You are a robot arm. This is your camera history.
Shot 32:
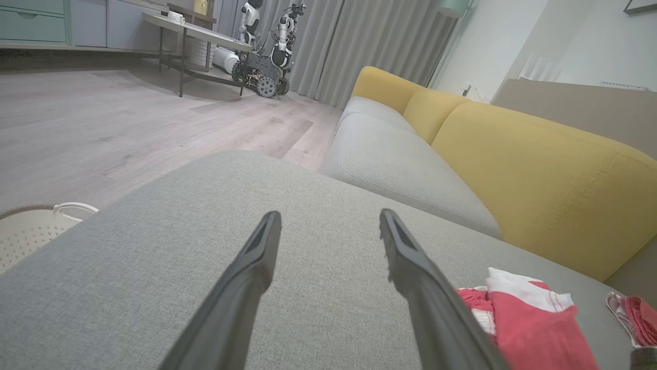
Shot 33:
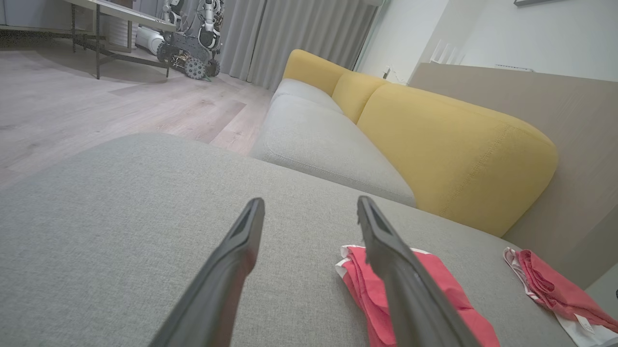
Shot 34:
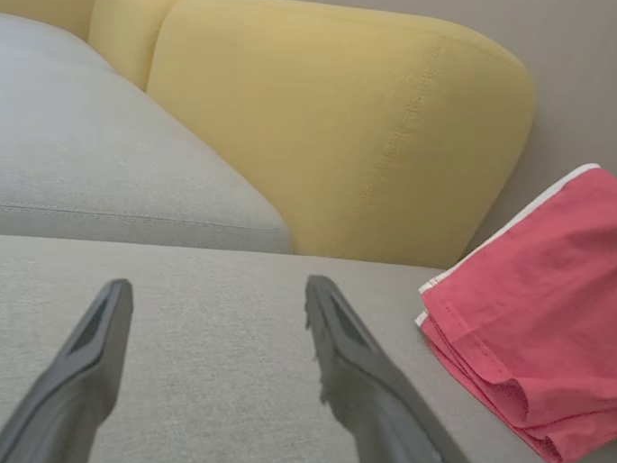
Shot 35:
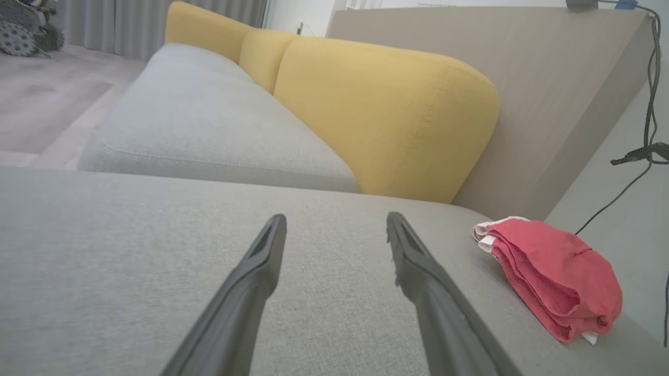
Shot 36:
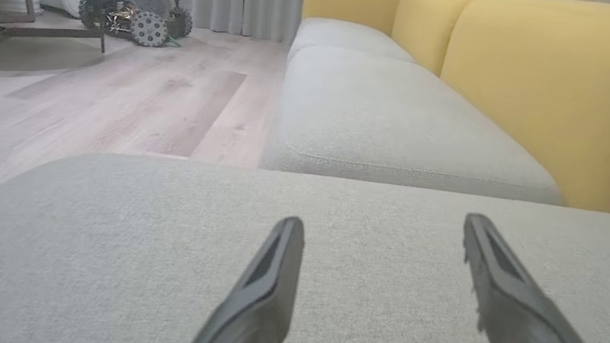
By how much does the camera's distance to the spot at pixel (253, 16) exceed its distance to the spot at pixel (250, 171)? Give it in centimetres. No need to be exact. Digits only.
307
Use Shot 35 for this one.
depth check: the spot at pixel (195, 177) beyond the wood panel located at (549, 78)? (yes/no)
no
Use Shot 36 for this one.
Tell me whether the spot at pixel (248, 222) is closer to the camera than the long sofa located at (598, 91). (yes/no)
yes
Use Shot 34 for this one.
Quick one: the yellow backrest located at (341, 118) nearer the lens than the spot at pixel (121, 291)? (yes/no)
no
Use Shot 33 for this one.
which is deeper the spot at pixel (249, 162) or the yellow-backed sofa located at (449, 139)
yellow-backed sofa located at (449, 139)
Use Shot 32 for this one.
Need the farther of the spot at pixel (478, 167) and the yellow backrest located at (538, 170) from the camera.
spot at pixel (478, 167)
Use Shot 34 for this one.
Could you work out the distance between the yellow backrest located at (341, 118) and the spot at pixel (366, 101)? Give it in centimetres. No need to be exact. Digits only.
5
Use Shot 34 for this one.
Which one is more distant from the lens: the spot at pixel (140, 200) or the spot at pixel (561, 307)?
spot at pixel (140, 200)
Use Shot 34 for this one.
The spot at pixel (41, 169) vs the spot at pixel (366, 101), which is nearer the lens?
spot at pixel (41, 169)
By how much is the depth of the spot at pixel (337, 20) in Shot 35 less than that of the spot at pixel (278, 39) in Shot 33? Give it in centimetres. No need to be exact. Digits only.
169
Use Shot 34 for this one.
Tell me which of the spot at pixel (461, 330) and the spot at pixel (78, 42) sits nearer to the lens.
spot at pixel (461, 330)
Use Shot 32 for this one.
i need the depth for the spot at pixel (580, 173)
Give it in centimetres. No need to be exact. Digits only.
63
